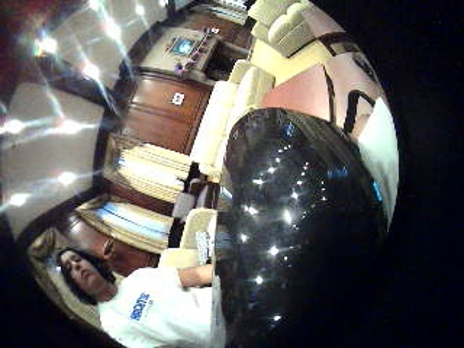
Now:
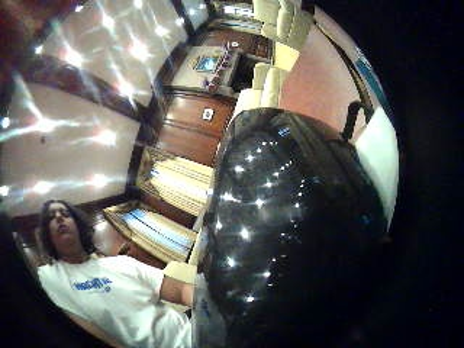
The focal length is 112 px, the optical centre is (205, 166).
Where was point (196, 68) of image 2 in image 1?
[170, 50]
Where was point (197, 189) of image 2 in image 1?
[169, 175]
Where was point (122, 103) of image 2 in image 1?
[86, 87]
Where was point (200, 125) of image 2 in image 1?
[170, 109]
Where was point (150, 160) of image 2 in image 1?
[116, 148]
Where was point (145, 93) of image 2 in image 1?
[112, 75]
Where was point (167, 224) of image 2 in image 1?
[142, 213]
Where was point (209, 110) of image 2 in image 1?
[180, 95]
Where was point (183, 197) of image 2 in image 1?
[155, 185]
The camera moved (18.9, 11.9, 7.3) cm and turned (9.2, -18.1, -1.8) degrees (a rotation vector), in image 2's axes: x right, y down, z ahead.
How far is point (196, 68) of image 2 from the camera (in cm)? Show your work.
In image 1: (170, 50)
Lens distortion: too large to triangulate
Depth by eye ≈ 308.8 cm
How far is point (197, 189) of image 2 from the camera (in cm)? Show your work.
In image 1: (169, 175)
Lens distortion: small
Corrected for the turn = (169, 175) rotated by (-9.2, 18.1, 1.8) degrees = (205, 192)
Shift in x = 205 - 197 = 8 px, too small to triangulate
Depth by eye ≈ 339.3 cm
